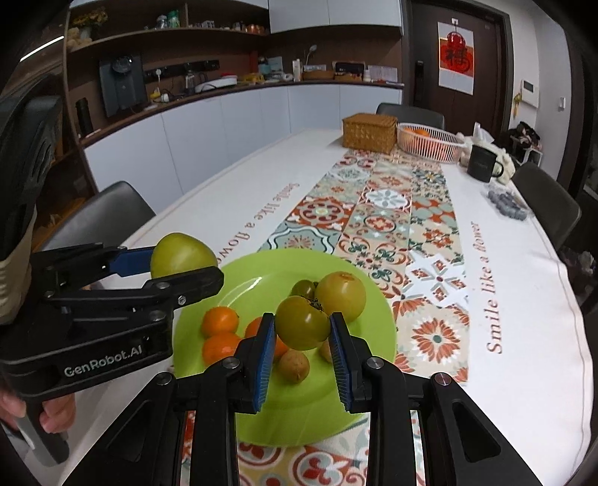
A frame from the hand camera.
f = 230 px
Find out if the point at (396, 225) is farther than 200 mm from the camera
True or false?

True.

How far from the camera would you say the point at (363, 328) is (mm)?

Approximately 207 mm.

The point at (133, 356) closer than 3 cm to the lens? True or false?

False.

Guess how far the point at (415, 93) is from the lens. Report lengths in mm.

Approximately 1453 mm.

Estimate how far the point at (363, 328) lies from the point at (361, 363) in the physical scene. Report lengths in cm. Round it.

Approximately 13 cm.

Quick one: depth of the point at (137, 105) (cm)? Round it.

Approximately 82 cm.

